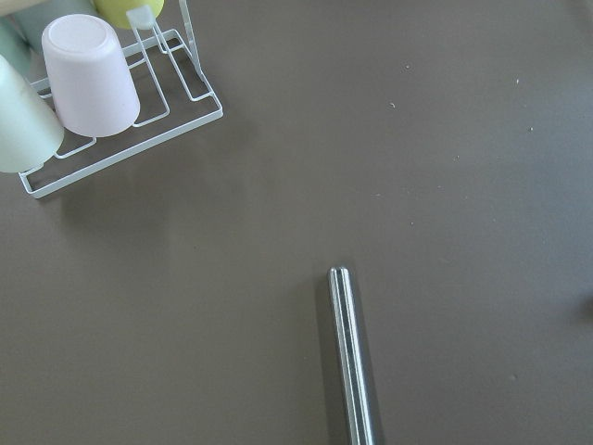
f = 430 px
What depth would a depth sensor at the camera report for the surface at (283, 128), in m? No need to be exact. 0.52 meters.
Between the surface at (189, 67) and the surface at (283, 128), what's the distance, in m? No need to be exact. 0.14 meters.
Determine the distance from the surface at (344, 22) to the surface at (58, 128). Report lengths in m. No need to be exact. 0.38 meters.
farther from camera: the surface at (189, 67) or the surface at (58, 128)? The surface at (189, 67).
